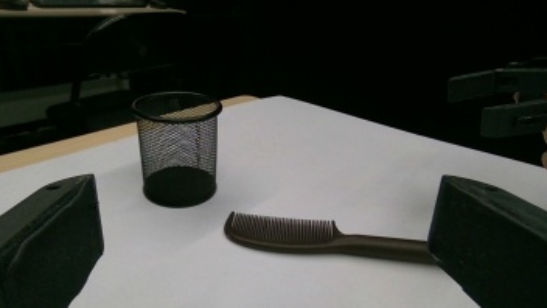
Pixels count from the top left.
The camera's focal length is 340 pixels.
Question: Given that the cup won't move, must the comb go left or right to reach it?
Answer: left

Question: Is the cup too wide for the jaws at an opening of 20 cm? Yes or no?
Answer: No

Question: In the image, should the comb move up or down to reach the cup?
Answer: up

